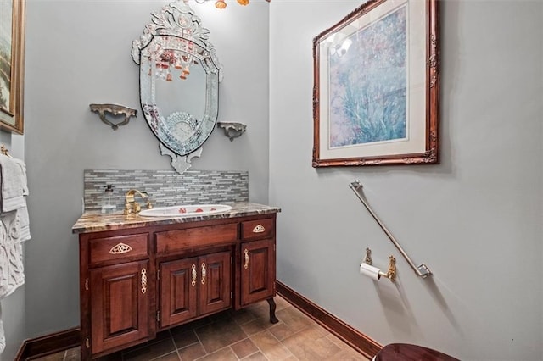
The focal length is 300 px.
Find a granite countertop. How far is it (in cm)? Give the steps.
Position in the image: (139, 220)
Edge pixels: (71, 227), (280, 208)
Span in the image = sqrt((280 - 71)**2 + (227 - 208)**2) = 210 px
Real span ~ 111.2 cm
Depth = focal length * real span / span in the image = 300 * 111.2 / 210 = 158.9 cm
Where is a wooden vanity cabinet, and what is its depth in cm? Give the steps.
Position in the image: (114, 291)
Edge pixels: (110, 348), (117, 233)
Span in the image = sqrt((117 - 110)**2 + (348 - 233)**2) = 115 px
Real span ~ 58.8 cm
Depth = focal length * real span / span in the image = 300 * 58.8 / 115 = 153.4 cm
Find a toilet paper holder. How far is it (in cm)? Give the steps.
Position in the image: (390, 266)
Edge pixels: (366, 254), (395, 274)
Span in the image = sqrt((395 - 366)**2 + (274 - 254)**2) = 35 px
Real span ~ 19.2 cm
Depth = focal length * real span / span in the image = 300 * 19.2 / 35 = 164.6 cm
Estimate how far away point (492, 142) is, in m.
1.25
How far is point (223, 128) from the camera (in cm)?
234.3
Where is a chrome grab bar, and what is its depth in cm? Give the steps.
Position in the image: (417, 269)
Edge pixels: (350, 183), (425, 277)
Span in the image = sqrt((425 - 350)**2 + (277 - 183)**2) = 120 px
Real span ~ 59.1 cm
Depth = focal length * real span / span in the image = 300 * 59.1 / 120 = 147.8 cm
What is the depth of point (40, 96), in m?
1.72
